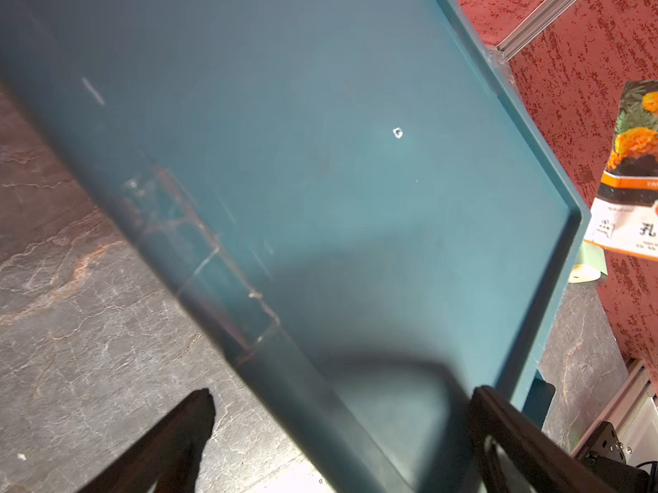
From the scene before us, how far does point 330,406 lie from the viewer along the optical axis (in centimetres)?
7.4

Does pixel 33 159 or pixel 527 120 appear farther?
pixel 33 159

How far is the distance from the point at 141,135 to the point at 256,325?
5.2cm

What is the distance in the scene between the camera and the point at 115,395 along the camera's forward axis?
230 millimetres

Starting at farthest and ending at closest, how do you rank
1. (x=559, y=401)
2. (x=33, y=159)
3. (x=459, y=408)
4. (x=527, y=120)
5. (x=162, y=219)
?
(x=559, y=401) → (x=33, y=159) → (x=527, y=120) → (x=459, y=408) → (x=162, y=219)

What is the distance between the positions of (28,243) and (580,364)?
784mm

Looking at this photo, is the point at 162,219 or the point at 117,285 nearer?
the point at 162,219

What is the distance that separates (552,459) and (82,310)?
0.305 m

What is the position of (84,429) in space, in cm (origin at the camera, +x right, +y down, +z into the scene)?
(-18.5, 13.1, 21.9)

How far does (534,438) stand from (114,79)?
132 millimetres

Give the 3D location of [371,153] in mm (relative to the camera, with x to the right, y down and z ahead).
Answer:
(16, -32, 100)

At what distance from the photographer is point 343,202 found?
3.52 inches

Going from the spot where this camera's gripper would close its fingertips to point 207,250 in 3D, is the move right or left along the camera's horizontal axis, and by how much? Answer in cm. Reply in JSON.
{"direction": "left", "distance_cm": 3.5}

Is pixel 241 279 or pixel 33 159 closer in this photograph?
pixel 241 279

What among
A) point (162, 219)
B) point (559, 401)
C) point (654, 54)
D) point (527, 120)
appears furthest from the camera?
point (654, 54)

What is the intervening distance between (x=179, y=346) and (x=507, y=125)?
0.293 m

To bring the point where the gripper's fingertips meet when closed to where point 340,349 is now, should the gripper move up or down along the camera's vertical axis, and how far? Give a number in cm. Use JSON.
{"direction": "up", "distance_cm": 2.3}

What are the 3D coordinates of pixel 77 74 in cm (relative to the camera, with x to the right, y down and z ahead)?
(-5.7, -3.7, 6.5)

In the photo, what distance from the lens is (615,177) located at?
26.0 cm

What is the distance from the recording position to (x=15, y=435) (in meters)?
0.205

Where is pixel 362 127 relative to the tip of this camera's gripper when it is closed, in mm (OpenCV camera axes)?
(8, -90, 5)

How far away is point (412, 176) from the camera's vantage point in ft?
0.347

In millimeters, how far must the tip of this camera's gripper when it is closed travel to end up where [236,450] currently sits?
216

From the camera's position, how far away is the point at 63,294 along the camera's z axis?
0.762ft

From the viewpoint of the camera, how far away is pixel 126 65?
0.224ft

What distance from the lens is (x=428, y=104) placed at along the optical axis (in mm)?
121

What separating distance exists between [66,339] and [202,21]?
0.847 feet
